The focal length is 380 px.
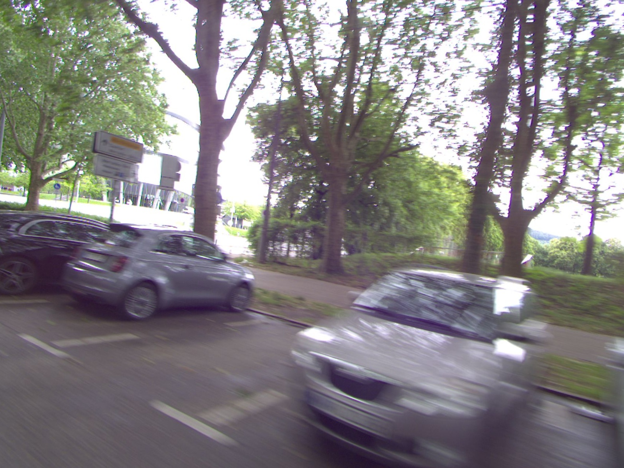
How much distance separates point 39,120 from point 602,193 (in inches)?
1783

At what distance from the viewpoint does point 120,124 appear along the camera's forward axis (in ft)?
93.7

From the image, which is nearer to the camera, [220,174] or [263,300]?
[263,300]

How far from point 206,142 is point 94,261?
198 inches

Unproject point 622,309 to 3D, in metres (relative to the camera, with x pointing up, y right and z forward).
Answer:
(-2.61, 11.15, 13.48)

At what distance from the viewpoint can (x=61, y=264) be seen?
23.8 feet

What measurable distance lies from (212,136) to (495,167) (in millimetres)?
7088

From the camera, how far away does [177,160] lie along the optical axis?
46.4 feet

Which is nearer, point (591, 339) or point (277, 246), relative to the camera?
point (591, 339)

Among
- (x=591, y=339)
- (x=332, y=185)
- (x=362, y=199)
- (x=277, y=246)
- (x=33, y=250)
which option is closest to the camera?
(x=33, y=250)

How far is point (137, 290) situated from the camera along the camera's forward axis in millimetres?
6071

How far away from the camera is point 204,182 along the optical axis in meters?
10.3

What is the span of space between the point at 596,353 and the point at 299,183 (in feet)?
56.0

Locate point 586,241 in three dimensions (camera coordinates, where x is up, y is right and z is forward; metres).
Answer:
(-0.38, 15.20, 20.91)

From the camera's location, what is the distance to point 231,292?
780 cm

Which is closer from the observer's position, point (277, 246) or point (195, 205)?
point (195, 205)

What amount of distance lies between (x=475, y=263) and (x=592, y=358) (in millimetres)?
3603

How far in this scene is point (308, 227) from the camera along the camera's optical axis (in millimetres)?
18419

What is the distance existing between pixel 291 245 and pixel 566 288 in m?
11.4

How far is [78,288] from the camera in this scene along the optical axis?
19.9 ft

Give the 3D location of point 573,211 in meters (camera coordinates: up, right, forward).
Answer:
(1.16, 14.33, 20.79)

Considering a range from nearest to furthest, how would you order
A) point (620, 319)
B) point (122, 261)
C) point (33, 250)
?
point (122, 261)
point (33, 250)
point (620, 319)

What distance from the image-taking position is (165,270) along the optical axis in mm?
6474
